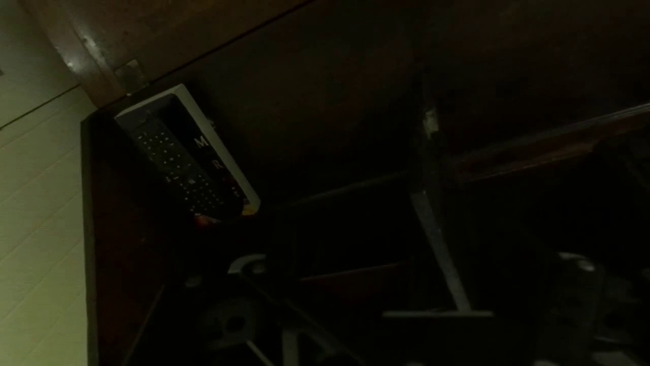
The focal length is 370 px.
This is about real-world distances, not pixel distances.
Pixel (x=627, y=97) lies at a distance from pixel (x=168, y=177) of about 20.6 inches.
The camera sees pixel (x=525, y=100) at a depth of 15.4 inches.
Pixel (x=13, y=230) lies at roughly 29.2 inches from the camera.
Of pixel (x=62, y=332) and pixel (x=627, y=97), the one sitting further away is pixel (x=62, y=332).
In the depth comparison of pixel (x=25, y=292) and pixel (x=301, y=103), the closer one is pixel (x=301, y=103).
